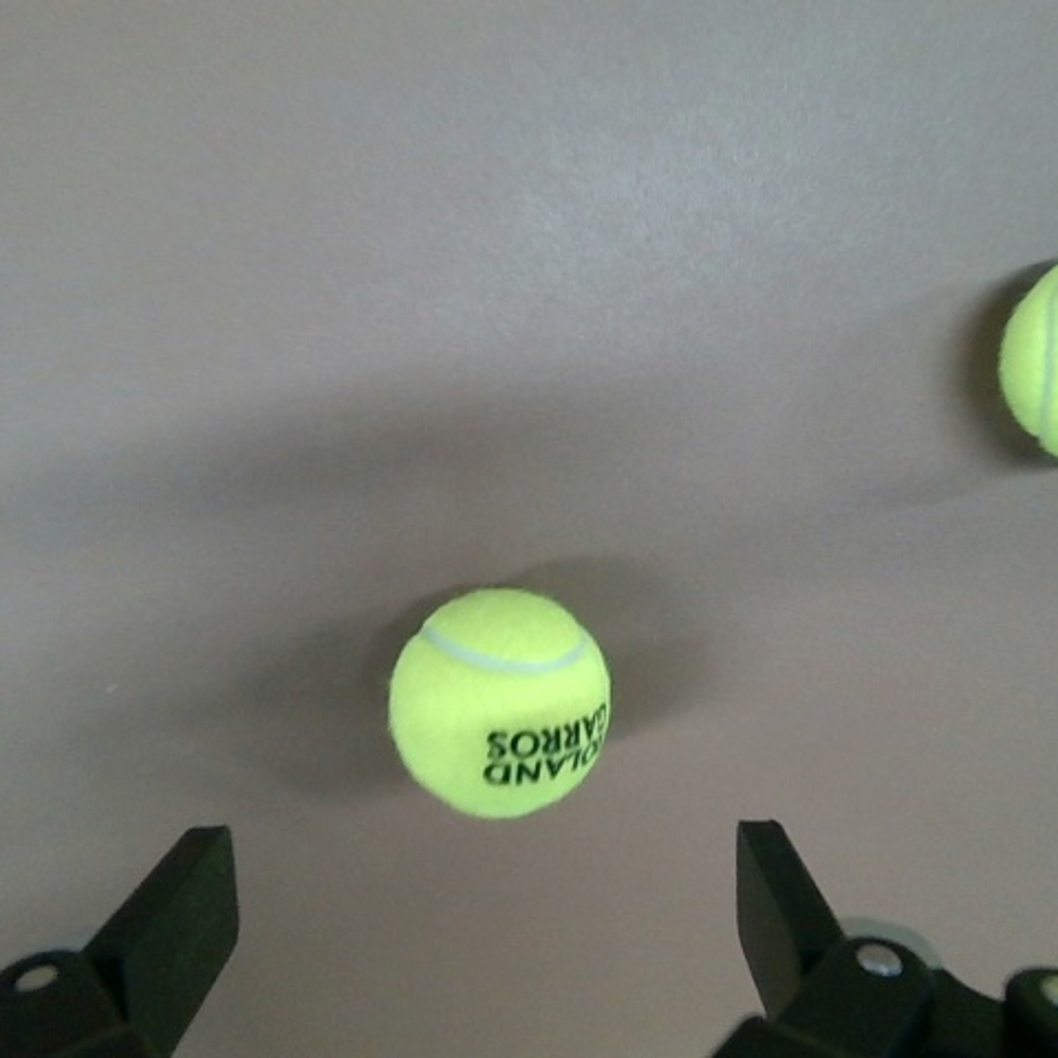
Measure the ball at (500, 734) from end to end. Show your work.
True span ≈ 6.7 cm
Edge pixels: (500, 589), (500, 818)
Span in pixels = 818 - 589 = 229 px
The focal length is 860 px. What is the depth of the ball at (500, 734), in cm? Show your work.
Depth = focal length * true span / span in pixels = 860 * 6.7 / 229 = 25.2 cm
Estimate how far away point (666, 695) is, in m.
0.298
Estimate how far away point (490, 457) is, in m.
0.276
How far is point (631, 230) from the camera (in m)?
0.261
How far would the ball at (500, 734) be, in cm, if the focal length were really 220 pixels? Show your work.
Depth = focal length * true span / span in pixels = 220 * 6.7 / 229 = 6.4 cm
